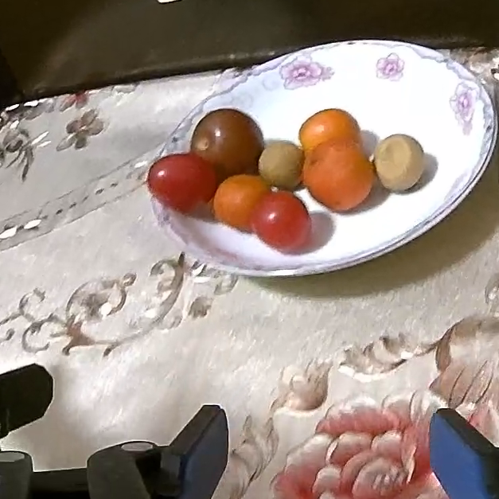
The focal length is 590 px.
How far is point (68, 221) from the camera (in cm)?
35.3
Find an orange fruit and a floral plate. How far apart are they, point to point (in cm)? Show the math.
Orange fruit: pixel (338, 173), depth ≈ 27.9 cm
Floral plate: pixel (400, 87), depth ≈ 33.5 cm
Gap across the image ≈ 7.3 cm
Depth gap = 33.5 - 27.9 = 5.6 cm
Total distance = sqrt(gap across the image^2 + depth gap^2) = sqrt(7.3^2 + 5.6^2) = 9.2 cm
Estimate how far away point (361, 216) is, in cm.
29.1
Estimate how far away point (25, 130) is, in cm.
43.3
